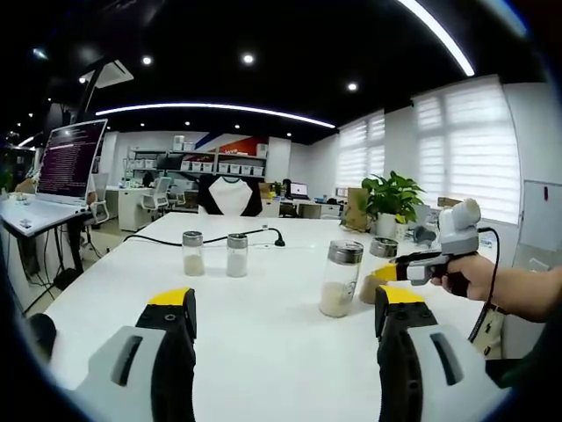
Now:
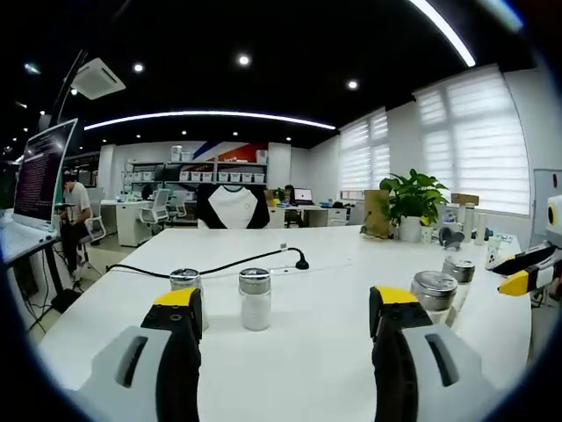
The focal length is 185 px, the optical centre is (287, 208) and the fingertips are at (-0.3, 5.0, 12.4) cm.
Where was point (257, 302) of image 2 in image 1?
[239, 256]
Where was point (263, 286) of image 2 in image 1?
[243, 243]
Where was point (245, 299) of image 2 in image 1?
[230, 255]
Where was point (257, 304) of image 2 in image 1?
[239, 258]
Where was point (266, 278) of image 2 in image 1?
[245, 238]
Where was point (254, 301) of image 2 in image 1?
[236, 255]
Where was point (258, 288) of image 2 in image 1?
[239, 244]
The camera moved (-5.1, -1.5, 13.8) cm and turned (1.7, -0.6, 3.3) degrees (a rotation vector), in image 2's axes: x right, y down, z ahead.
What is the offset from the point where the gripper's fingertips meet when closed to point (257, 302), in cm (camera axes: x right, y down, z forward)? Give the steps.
Match in image 1: (239, 256)
Lens distortion: too large to triangulate
Depth by eye ≈ 22.2 cm
Right of the camera ≈ -4.0 cm
Down from the camera ≈ 12.6 cm
From the fingertips = (right, down, depth) - fingertips = (-4.0, 12.6, 22.2) - (-0.3, 5.0, 12.4) = (-3.7, 7.6, 9.8) cm
Between the fingers? no
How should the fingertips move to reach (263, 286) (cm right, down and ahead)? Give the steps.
Match in image 1: (243, 243)
Lens distortion: too large to triangulate
Depth by eye ≈ 22.6 cm
Right of the camera ≈ -3.1 cm
Down from the camera ≈ 10.1 cm
From the fingertips = (right, down, depth) - fingertips = (-3.1, 10.1, 22.6) - (-0.3, 5.0, 12.4) = (-2.8, 5.1, 10.2) cm
Between the fingers? no
